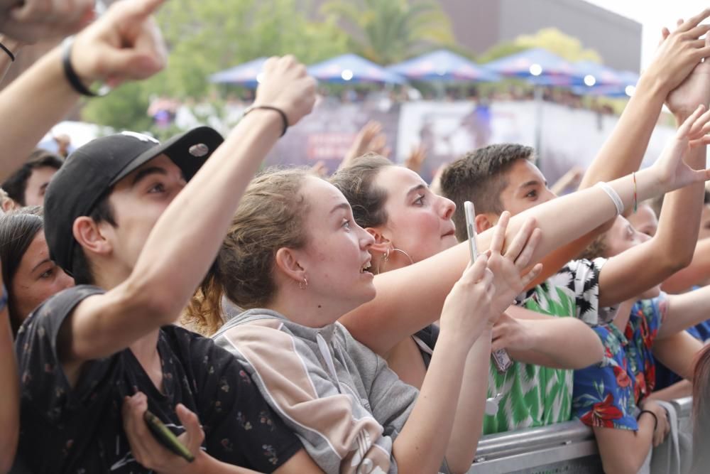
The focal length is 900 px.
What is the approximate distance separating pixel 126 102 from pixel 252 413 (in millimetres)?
27883

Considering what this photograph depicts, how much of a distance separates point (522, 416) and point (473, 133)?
39.5 ft

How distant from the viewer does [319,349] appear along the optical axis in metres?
2.18

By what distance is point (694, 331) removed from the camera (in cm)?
475

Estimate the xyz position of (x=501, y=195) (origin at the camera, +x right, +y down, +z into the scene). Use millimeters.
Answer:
(533, -150, 3254)

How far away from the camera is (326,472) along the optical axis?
1939 millimetres

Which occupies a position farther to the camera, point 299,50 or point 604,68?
point 299,50

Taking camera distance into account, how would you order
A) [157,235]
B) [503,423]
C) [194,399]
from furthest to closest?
[503,423], [194,399], [157,235]

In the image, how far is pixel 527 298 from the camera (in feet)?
10.2

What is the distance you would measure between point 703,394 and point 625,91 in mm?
18481

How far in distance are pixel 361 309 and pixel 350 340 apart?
9 centimetres

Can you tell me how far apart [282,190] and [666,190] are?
44.6 inches

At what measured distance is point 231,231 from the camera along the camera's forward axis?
234 centimetres

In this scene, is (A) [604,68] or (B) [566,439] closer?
(B) [566,439]

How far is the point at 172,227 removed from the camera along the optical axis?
1.48m

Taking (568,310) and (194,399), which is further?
(568,310)

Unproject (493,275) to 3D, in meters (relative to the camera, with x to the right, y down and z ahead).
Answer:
(0.33, 0.09, 2.16)

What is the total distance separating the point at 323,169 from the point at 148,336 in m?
2.55

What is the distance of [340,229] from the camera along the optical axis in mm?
2254

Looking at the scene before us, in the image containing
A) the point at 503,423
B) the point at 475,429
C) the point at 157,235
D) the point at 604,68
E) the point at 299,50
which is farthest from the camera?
the point at 299,50

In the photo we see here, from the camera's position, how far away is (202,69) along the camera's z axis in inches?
1107

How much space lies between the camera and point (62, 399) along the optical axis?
1.54 meters

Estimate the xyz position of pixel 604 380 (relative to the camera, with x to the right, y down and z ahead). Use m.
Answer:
(0.89, 0.51, 3.20)
